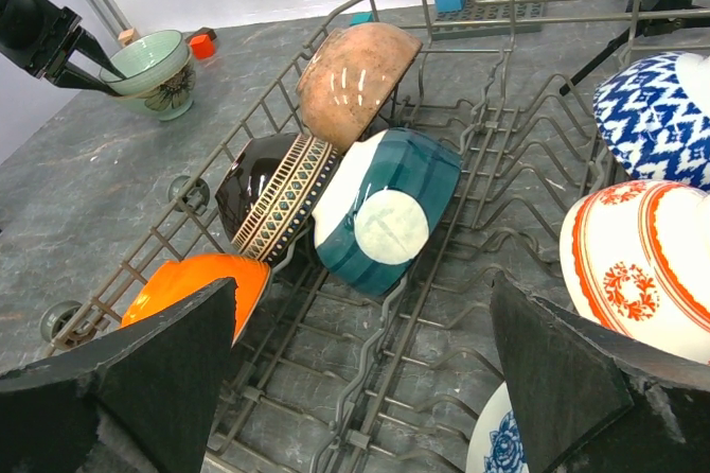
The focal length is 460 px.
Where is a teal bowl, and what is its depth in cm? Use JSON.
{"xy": [384, 202], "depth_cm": 25.3}
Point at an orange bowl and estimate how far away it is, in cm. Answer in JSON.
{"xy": [180, 278], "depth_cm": 27.4}
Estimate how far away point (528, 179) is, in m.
0.372
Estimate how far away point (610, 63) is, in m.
0.433
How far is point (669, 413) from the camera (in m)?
0.062
